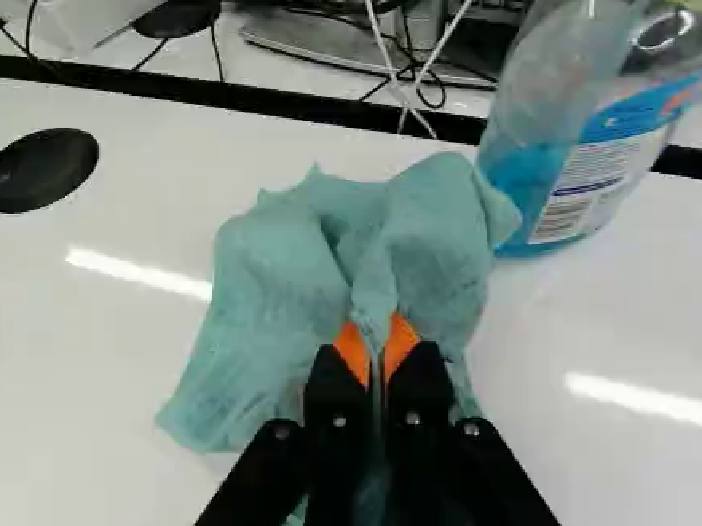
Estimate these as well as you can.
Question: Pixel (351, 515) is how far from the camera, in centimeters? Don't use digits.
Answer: ten centimetres

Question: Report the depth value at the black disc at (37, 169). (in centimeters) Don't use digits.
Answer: thirty centimetres

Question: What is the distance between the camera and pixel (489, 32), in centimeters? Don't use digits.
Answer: thirty-one centimetres

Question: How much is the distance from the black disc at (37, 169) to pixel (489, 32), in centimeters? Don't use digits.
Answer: thirty-seven centimetres

